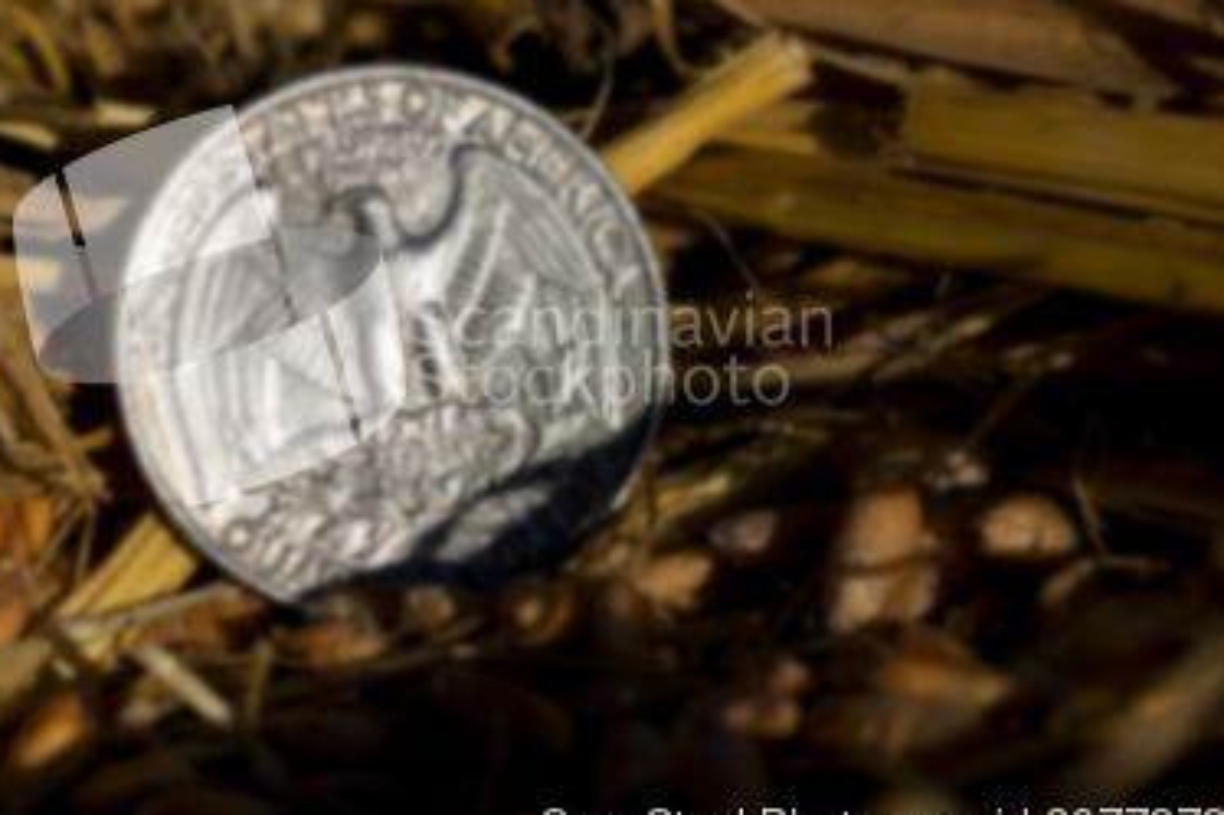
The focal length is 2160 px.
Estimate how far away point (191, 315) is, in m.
0.097
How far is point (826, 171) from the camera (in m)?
0.104
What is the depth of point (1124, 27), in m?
0.102
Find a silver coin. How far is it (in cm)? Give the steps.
Position in the image: (466, 335)
Edges: (427, 73), (433, 577)
Span in pixels = sqrt((433 - 427)**2 + (577 - 73)**2) = 504 px
Actual span ~ 2.4 cm
Depth = focal length * actual span / span in pixels = 2160 * 2.4 / 504 = 10.3 cm
